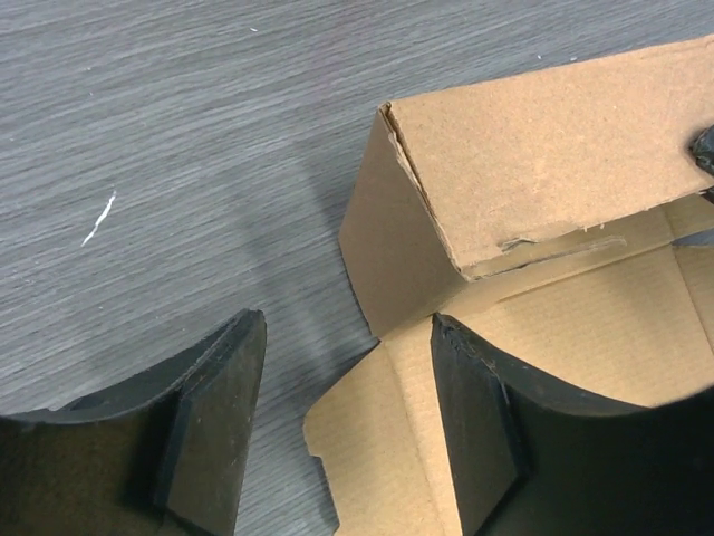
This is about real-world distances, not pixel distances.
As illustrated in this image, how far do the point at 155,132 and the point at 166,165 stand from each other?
0.016 metres

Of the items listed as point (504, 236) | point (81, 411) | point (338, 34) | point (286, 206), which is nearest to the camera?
point (81, 411)

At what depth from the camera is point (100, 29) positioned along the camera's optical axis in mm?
192

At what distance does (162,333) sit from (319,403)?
70 millimetres

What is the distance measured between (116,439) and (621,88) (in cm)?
14.8

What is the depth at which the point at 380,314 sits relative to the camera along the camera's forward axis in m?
0.171

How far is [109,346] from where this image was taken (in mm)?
171

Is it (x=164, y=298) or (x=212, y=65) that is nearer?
(x=164, y=298)

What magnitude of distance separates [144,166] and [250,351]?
105 mm

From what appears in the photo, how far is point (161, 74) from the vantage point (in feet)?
0.637

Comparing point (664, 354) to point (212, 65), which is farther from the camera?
point (664, 354)

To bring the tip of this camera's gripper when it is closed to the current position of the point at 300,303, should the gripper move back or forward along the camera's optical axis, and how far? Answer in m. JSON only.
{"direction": "forward", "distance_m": 0.040}

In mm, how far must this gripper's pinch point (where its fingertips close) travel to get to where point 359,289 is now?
36

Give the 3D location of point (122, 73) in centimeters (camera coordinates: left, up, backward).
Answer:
(10.4, 8.7, -19.1)

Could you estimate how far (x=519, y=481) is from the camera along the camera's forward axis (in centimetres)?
7.5

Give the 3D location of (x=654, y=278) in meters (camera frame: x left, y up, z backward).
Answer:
(-0.156, -0.004, -0.229)

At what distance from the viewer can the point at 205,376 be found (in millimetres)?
93

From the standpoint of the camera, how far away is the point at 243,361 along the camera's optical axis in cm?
12.4

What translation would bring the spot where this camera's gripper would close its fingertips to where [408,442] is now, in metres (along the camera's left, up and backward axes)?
(-0.025, -0.056, -0.038)

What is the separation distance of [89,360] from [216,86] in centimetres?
12.9

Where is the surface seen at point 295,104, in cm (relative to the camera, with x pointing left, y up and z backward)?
(3.0, 7.8, -20.5)

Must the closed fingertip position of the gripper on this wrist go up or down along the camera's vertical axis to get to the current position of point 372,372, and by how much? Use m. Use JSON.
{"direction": "down", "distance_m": 0.026}

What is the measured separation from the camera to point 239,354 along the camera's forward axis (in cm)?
11.8

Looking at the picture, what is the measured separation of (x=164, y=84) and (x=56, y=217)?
7.3 centimetres

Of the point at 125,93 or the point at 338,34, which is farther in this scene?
the point at 338,34

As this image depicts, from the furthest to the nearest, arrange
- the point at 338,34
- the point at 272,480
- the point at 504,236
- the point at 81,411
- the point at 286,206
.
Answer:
the point at 338,34
the point at 286,206
the point at 272,480
the point at 504,236
the point at 81,411

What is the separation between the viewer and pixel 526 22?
9.50 inches
